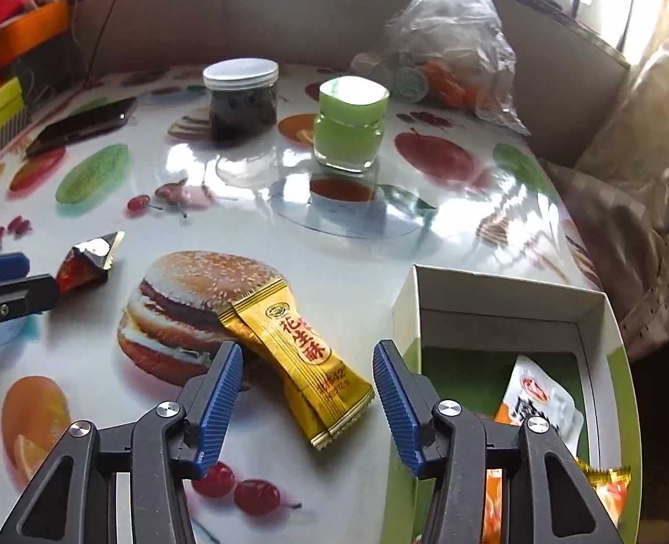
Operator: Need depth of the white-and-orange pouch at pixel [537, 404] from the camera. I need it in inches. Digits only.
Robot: 4.8
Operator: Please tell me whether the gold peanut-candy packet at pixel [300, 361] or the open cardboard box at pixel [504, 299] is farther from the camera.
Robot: open cardboard box
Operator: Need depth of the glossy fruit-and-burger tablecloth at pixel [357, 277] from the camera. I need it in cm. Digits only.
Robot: 18.0
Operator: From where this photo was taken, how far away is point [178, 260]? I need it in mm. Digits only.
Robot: 171
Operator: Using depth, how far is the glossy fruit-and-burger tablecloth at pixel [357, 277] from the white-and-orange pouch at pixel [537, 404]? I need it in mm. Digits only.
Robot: 124
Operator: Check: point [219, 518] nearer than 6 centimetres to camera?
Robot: no
